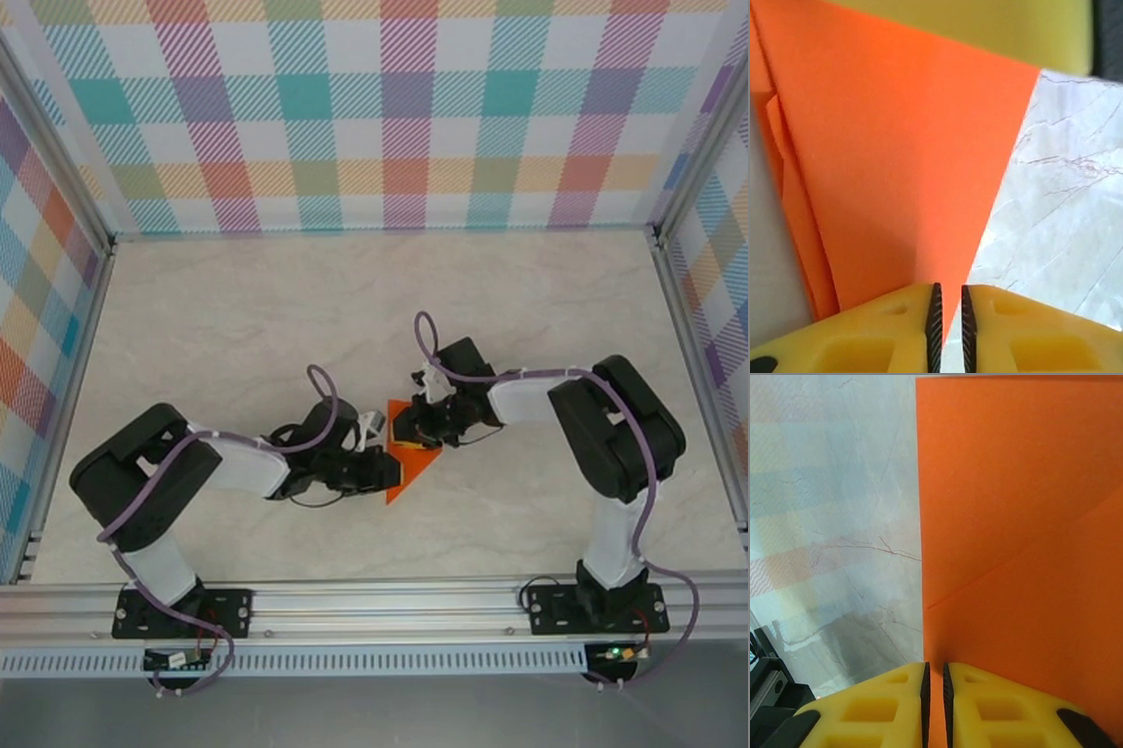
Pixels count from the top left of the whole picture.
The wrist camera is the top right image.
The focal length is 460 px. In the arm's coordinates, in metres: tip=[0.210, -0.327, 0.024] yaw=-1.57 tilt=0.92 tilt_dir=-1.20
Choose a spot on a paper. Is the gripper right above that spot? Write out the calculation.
Paper: pixel (896, 157)
Spot straight below the gripper: (919, 294)
Offset right in the picture: about -0.007 m
Offset up in the picture: about 0.032 m
Picture right, in the arm's axes = (cos(yaw), sin(yaw)) = (cos(-1.57), sin(-1.57)) = (0.001, -1.000)
Picture up, in the arm's axes = (-sin(yaw), cos(yaw)) = (1.000, 0.001)
Move = offset right * picture right + offset up * picture up = -0.007 * (0.001, -1.000) + 0.032 * (1.000, 0.001) = (0.032, 0.007) m
New position = tip + move = (0.210, -0.327) + (0.032, 0.007) = (0.242, -0.320) m
Length of the move = sqrt(0.032^2 + 0.007^2) = 0.033 m
Lined up (within 0.02 m)? 0.033 >= 0.02, so no
